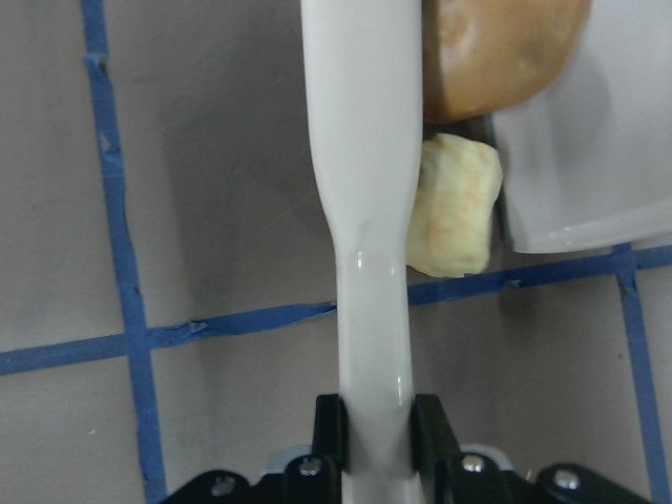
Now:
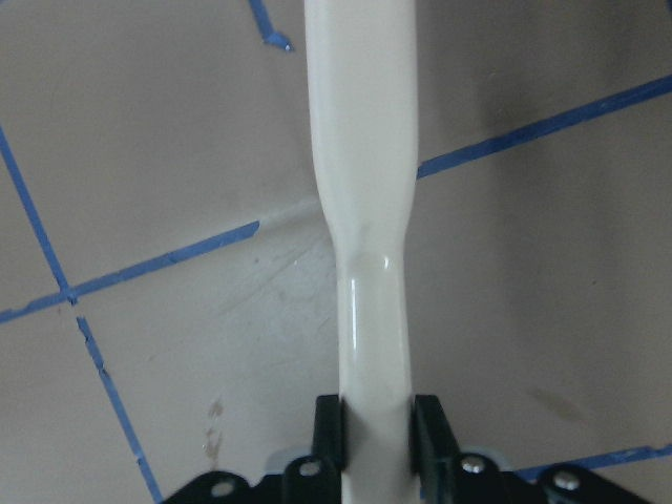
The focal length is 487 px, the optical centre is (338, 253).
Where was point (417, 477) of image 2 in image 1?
on the gripper
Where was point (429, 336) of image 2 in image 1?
out of view
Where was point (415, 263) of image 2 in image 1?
out of view
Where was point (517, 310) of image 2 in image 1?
out of view
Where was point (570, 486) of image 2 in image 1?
on the gripper
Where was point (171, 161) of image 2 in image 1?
out of view
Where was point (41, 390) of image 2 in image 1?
out of view
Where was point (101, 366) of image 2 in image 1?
out of view
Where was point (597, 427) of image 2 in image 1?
out of view
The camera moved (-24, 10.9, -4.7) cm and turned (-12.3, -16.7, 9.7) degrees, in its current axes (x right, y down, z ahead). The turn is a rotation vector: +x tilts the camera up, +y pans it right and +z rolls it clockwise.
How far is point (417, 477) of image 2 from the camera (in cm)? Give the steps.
In image 1: it moves with the camera, so can't triangulate
Estimated depth ≈ 10.9 cm
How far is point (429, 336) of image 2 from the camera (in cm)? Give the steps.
In image 1: out of view, so can't triangulate
Estimated depth ≈ 35.4 cm
